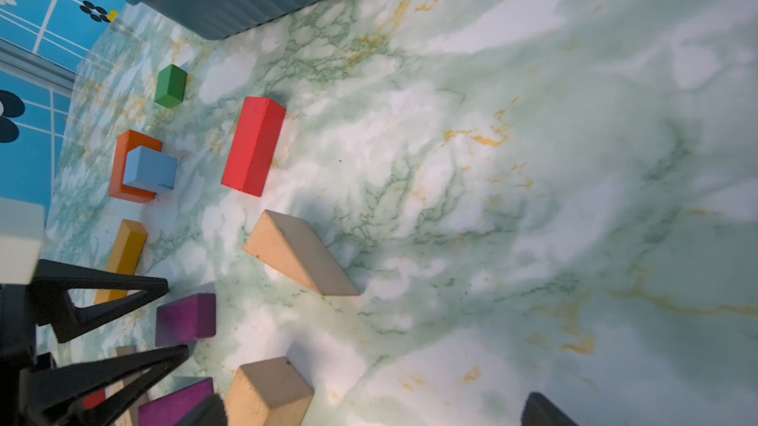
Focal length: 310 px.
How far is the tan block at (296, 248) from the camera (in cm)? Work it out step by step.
Actual span ≈ 5.5 cm
Endpoints: (256, 225), (351, 281)
Span in pixels = √((351 - 256)² + (281 - 225)²) = 110 px
Distance = focal length · actual span / span in pixels = 310 · 5.5 / 110 = 15.5 cm
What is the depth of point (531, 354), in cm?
11.0
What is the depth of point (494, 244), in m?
0.123
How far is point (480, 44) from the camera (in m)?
0.140
